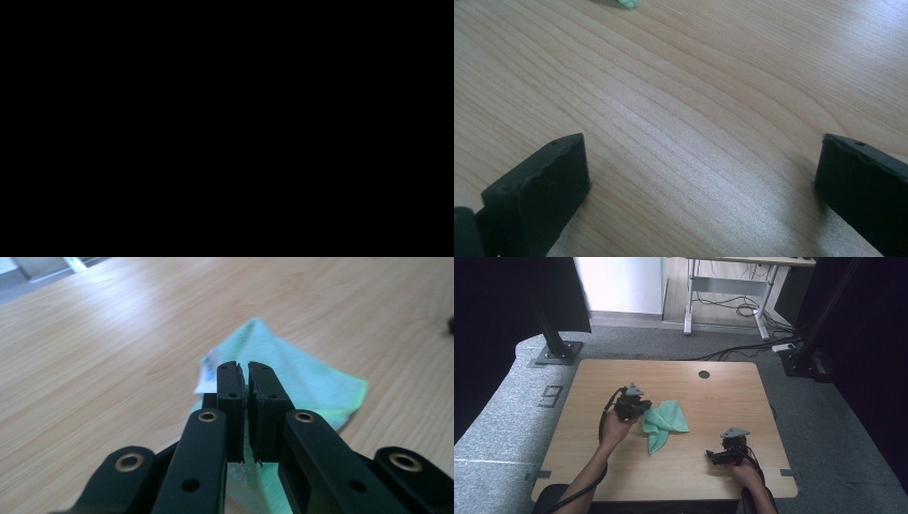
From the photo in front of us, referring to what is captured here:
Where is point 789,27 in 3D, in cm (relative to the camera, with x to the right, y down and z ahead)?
(6.5, -6.0, 13.8)

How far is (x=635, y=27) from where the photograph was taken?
0.14m

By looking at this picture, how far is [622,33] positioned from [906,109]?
0.500 feet

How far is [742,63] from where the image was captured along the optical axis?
0.12 metres

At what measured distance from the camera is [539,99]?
11.6cm

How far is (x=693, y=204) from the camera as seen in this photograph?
0.09 meters

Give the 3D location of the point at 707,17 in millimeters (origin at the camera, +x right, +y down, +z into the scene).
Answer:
(16, -67, 141)

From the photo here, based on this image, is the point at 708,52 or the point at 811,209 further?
the point at 708,52

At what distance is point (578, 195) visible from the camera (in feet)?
0.25

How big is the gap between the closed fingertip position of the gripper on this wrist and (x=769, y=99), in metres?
0.04

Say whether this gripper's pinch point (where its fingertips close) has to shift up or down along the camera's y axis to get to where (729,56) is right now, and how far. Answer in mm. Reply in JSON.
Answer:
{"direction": "up", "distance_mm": 46}

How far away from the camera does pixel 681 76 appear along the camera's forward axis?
12.1 centimetres

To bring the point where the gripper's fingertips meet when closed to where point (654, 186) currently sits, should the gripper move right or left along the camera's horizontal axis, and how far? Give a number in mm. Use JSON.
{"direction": "left", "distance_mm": 20}

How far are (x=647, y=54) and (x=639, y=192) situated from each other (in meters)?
0.07

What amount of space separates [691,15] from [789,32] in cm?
5.9

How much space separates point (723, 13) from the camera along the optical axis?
143 mm

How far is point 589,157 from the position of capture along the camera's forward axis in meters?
0.10

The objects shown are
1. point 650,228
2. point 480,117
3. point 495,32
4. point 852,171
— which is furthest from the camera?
point 495,32

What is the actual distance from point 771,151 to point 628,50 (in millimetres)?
92

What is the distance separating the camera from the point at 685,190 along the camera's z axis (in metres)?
0.10

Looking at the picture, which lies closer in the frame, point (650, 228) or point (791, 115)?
point (650, 228)

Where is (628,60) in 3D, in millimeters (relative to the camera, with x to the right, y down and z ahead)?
(-29, -37, 126)

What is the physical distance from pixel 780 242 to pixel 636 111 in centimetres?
8.2

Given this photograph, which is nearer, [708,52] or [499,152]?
[499,152]

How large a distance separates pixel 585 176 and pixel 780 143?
0.08 metres

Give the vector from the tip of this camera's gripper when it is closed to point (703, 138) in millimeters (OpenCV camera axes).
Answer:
(2, -2, -6)

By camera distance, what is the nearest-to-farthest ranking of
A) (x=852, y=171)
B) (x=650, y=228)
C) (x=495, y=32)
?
(x=852, y=171)
(x=650, y=228)
(x=495, y=32)
